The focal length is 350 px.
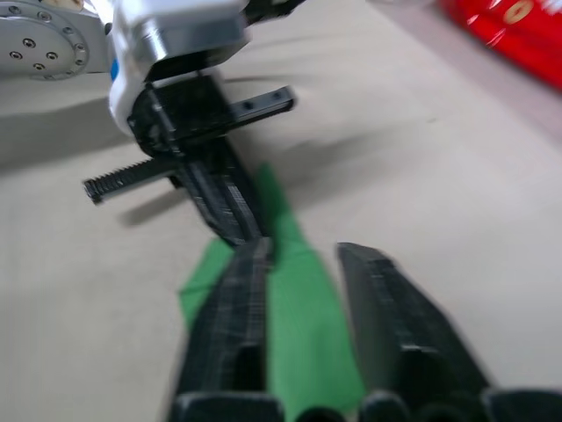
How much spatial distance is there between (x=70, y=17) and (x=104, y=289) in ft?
0.46

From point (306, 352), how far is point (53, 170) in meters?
0.17

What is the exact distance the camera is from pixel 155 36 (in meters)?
0.12

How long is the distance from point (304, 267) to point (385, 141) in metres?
0.10

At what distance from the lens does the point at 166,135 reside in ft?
0.49

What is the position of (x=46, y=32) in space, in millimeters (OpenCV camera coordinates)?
(-124, -92, 179)

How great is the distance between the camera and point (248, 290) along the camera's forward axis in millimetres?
72

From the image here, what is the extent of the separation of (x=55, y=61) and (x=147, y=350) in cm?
16.8

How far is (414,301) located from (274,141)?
0.16m

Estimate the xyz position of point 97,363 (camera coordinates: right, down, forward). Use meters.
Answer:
(-0.075, 0.064, 0.139)

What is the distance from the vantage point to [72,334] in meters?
0.14

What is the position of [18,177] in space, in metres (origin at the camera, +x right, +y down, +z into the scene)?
(-0.148, -0.018, 0.190)

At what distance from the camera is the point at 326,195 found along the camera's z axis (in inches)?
7.48

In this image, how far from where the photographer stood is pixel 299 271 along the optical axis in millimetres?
166

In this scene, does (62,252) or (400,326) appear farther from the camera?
(62,252)

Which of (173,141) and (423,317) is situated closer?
(423,317)

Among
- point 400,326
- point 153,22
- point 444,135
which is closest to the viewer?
point 400,326

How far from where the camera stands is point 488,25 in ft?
0.82

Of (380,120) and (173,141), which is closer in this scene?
(173,141)

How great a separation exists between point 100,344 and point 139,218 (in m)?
0.06

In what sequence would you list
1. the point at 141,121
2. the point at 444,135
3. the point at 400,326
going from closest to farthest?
the point at 400,326 < the point at 141,121 < the point at 444,135

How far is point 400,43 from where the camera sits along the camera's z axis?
274 millimetres

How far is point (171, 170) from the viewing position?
167 millimetres
